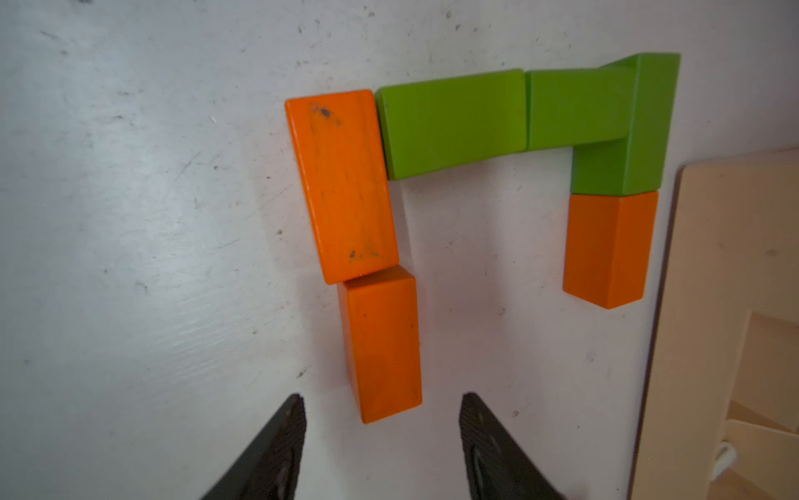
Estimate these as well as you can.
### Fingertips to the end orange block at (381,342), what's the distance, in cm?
2.6 centimeters

